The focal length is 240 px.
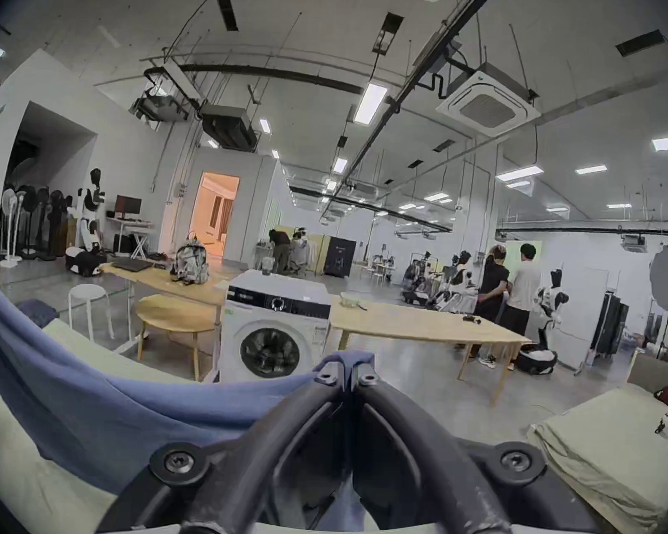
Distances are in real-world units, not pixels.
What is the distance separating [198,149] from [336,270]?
559.0 centimetres

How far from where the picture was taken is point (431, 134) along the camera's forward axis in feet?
20.02

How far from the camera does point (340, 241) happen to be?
7857 millimetres

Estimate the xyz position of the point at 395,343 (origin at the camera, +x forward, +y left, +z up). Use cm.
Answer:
(325.4, -86.7, -110.3)

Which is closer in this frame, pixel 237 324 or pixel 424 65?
pixel 237 324

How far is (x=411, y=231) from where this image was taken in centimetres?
770.4

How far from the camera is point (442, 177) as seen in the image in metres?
7.04

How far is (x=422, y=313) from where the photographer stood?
198.6cm

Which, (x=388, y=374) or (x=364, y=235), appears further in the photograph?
(x=364, y=235)

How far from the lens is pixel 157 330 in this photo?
1892mm

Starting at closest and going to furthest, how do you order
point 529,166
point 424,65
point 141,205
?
point 424,65
point 529,166
point 141,205

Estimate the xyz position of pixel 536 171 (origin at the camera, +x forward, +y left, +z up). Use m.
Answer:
(3.174, -3.770, 1.775)

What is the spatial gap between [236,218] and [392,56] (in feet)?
16.82

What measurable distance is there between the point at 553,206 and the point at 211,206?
11.15 meters

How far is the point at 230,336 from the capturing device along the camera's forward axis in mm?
1245

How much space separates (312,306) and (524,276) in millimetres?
2842

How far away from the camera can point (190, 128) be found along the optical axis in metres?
4.69

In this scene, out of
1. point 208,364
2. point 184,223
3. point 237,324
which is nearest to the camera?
point 237,324

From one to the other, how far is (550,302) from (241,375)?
366.7 cm

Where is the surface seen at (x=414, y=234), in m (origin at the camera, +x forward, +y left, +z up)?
(7.759, -2.724, 1.088)

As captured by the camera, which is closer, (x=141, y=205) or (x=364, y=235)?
(x=141, y=205)

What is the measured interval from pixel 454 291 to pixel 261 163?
5.40 meters

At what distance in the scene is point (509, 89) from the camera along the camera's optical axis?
5.400ft
